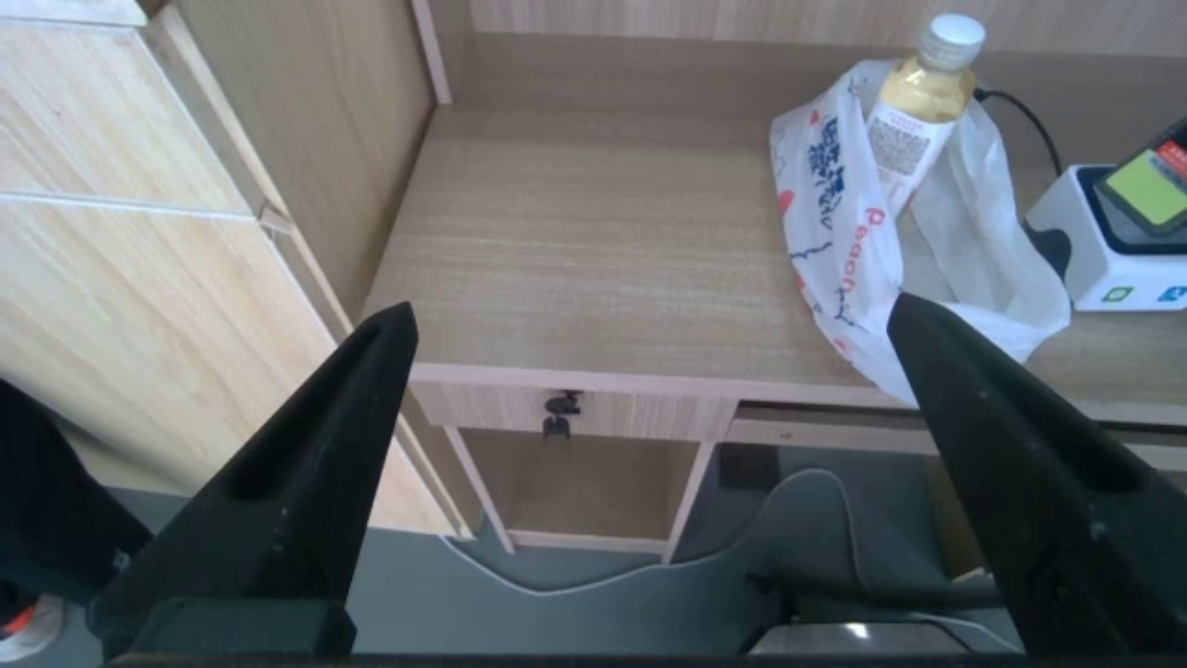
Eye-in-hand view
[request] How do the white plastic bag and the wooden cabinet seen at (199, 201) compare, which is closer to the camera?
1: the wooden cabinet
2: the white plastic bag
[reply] 1: the wooden cabinet
